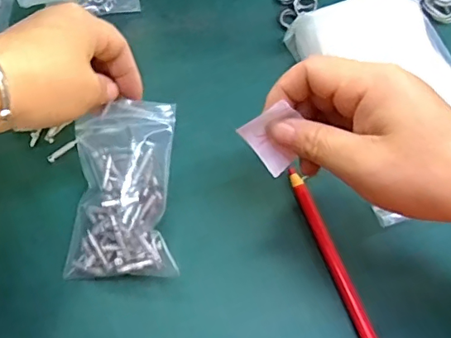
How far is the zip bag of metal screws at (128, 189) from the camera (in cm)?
32.6
